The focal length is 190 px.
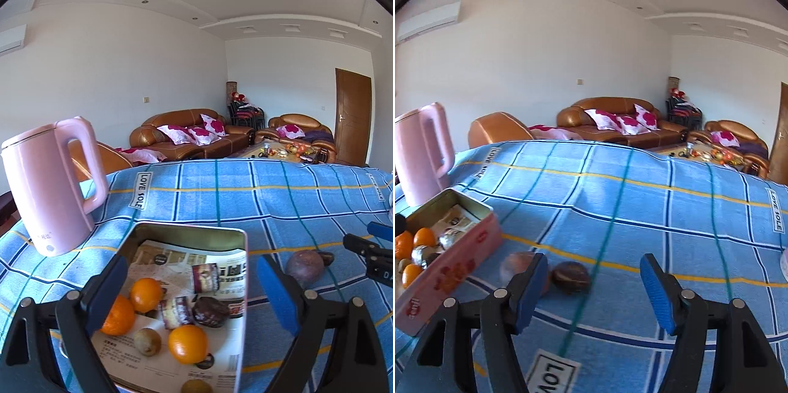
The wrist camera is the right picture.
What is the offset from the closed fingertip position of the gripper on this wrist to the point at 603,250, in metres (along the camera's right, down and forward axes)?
(0.012, 0.017, 0.083)

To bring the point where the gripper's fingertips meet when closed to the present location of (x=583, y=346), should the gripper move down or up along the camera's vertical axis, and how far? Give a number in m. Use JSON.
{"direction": "down", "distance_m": 0.077}

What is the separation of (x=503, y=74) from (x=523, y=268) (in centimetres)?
238.4

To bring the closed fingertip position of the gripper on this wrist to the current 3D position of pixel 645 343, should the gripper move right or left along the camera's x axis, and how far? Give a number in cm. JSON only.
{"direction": "right", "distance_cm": 4.3}

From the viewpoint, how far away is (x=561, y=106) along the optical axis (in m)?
2.35

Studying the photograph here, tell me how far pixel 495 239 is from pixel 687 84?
175.94 inches

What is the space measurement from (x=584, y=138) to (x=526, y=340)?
1826mm

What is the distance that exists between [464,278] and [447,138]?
290 millimetres

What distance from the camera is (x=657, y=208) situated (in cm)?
26.8

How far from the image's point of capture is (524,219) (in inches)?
10.10

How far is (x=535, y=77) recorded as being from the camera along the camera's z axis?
193.4 centimetres

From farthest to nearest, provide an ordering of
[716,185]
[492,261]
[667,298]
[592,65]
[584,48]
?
1. [592,65]
2. [584,48]
3. [716,185]
4. [492,261]
5. [667,298]

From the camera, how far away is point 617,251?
0.21 m

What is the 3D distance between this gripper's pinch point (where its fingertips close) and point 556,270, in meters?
0.04

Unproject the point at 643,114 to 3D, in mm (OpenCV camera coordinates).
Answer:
(814, -1312, 2667)

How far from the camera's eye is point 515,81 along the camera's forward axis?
71.30 inches

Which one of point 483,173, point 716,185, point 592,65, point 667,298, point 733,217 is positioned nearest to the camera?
point 667,298

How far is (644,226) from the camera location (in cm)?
24.3

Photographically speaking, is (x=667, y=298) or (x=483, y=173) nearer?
(x=667, y=298)

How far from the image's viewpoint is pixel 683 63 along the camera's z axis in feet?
9.72

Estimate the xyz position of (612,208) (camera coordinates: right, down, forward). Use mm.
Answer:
(31, 17, 273)

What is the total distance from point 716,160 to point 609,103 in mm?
1743

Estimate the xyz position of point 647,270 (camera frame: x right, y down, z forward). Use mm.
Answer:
(32, 41, 95)

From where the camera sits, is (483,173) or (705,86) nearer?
(483,173)

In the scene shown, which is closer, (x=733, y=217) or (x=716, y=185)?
(x=733, y=217)

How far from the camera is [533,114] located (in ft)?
7.11

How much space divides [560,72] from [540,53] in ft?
1.32
